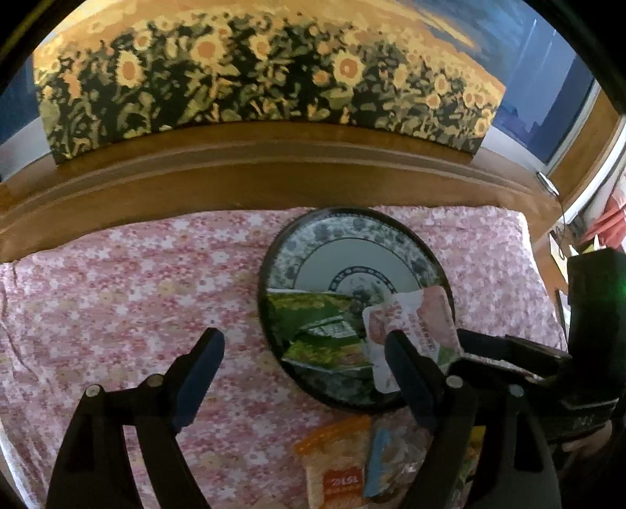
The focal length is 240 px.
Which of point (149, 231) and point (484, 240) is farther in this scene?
point (484, 240)

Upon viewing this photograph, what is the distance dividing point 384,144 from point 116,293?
0.268 m

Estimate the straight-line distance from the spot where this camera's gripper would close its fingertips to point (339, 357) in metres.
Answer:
0.029

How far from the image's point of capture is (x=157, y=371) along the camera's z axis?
0.135 m

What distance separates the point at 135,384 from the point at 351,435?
155mm

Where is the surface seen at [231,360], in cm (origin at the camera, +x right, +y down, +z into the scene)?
(-4.9, 6.5, 15.2)

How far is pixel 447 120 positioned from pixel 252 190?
22.8 cm

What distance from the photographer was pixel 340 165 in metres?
0.179

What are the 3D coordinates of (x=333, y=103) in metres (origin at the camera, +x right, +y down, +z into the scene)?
(0.027, -0.140, 0.170)

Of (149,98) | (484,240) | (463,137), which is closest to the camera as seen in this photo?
(149,98)

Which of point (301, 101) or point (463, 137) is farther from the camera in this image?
point (463, 137)

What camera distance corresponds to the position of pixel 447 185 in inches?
8.76

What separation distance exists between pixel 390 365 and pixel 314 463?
8.4 cm

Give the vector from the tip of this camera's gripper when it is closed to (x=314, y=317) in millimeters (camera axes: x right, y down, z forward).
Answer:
(8, -4, 12)

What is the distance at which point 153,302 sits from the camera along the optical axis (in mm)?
156

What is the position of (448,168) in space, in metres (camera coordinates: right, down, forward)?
(0.158, -0.106, 0.209)

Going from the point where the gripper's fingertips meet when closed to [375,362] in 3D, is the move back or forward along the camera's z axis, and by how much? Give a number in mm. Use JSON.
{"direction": "forward", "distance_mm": 23}

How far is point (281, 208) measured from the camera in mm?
204

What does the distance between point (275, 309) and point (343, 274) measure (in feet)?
0.231

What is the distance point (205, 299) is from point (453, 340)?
0.186 m

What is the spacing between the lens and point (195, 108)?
0.472ft

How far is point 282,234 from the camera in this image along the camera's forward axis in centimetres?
19.0

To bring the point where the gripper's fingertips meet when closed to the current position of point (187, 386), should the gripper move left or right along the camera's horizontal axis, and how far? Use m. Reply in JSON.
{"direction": "left", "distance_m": 0.041}

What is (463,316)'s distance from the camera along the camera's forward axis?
20.1 centimetres

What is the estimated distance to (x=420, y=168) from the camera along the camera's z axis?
19.9 cm

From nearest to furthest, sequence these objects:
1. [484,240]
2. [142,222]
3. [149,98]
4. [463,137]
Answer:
[149,98]
[142,222]
[463,137]
[484,240]

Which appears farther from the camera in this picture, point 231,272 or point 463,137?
point 463,137
